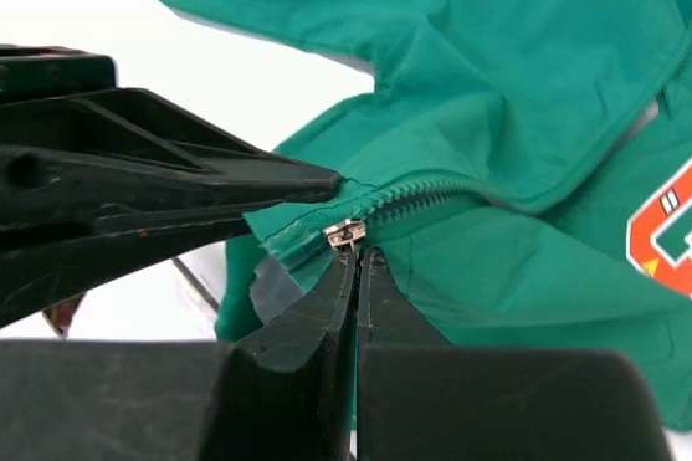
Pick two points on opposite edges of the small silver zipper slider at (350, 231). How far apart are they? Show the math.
True span ≈ 1.2 cm
Edge pixels: (328, 242), (364, 226)
Span in the image = √((364 - 328)² + (242 - 226)²) = 39 px
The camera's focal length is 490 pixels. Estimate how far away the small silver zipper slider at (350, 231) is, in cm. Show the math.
Distance = focal length × true span / span in the image = 490 × 1.2 / 39 = 15.1 cm
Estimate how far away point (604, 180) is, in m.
0.346
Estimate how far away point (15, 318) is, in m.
0.117
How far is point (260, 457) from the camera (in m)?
0.043
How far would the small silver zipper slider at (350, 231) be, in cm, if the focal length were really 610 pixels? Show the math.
Distance = focal length × true span / span in the image = 610 × 1.2 / 39 = 18.8 cm
